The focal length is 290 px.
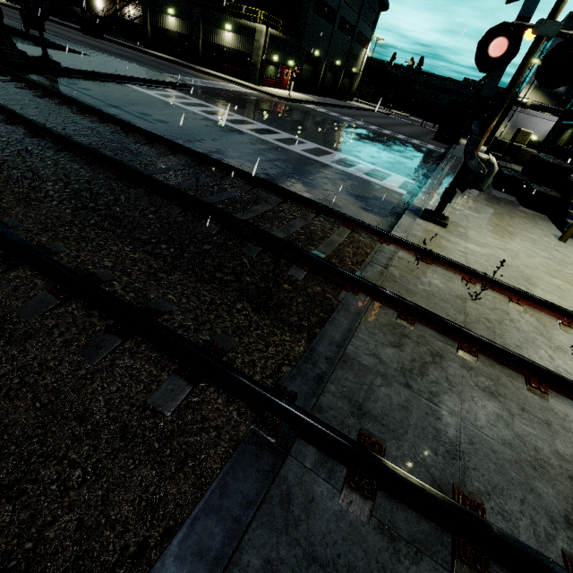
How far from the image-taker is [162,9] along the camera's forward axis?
32156 mm

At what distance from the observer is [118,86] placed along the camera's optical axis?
43.7 feet

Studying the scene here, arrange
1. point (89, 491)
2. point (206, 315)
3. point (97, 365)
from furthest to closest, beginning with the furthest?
point (206, 315) > point (97, 365) > point (89, 491)

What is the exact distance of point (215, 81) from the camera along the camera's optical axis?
2636 cm

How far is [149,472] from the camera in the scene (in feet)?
6.24

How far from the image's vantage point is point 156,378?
7.94 ft

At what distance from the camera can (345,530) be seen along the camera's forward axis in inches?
73.2

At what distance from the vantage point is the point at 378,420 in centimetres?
254

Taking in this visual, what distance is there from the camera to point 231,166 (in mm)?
6641

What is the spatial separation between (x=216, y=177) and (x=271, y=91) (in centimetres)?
2797

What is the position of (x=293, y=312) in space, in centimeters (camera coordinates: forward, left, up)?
(358, -8, -33)

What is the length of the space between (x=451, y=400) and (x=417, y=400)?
41cm

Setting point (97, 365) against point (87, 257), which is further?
point (87, 257)

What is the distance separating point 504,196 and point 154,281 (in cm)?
1554

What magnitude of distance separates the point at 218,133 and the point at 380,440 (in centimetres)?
1129

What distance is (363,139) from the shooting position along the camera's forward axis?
62.6 feet

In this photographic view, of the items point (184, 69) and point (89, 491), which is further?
point (184, 69)

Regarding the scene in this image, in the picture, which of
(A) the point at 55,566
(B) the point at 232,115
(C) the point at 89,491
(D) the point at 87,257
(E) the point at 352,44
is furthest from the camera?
(E) the point at 352,44

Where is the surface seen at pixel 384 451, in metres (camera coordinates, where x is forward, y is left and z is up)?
(2.31, -0.79, -1.33)

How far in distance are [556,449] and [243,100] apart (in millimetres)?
23289

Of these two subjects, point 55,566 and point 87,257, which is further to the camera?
point 87,257

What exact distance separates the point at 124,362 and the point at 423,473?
8.62 ft

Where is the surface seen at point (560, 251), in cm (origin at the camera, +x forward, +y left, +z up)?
(817, -780, 101)
